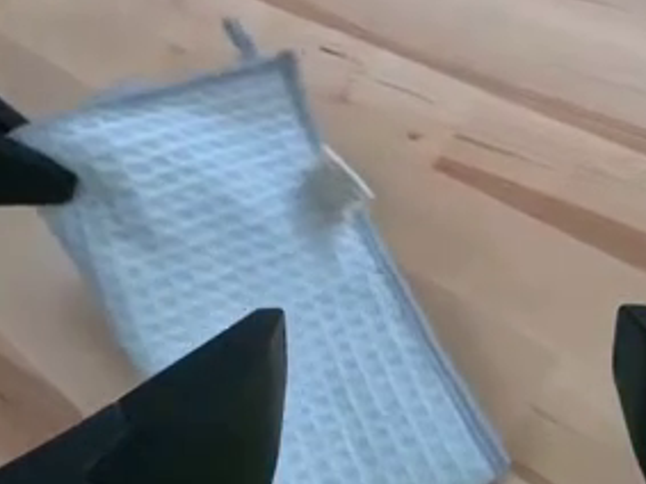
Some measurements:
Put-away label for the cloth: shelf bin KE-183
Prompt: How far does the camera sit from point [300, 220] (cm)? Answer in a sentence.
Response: In this image, the depth of point [300, 220] is roughly 28.9cm.

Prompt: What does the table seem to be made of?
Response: Wood.

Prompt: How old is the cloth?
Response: Can't tell from the photo.

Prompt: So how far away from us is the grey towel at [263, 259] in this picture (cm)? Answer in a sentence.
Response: The camera sees the grey towel at [263, 259] at a depth of 28.4cm.

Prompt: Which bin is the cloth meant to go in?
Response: The cloth should go in shelf bin KE-183.

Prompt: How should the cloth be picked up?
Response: Pinch it gently by an edge or corner and lift it slowly so it doesn't slip.

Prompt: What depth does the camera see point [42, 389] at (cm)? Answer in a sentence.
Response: Looking through the camera, point [42, 389] is about 36.5cm away.

